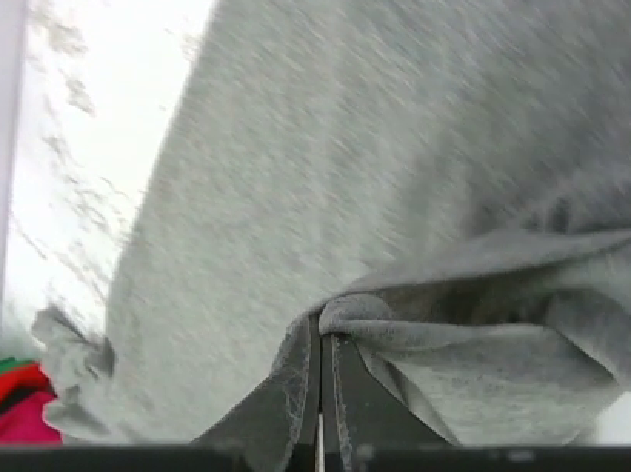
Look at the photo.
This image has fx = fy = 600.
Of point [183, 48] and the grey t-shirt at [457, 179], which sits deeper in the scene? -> Point [183, 48]
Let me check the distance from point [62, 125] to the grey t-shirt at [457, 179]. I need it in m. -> 0.401 m
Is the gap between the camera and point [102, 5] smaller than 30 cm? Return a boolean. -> False
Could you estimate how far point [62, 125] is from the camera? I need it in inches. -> 20.6 in
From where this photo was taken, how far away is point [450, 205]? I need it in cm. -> 24.4 cm
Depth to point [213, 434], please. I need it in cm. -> 8.1 cm
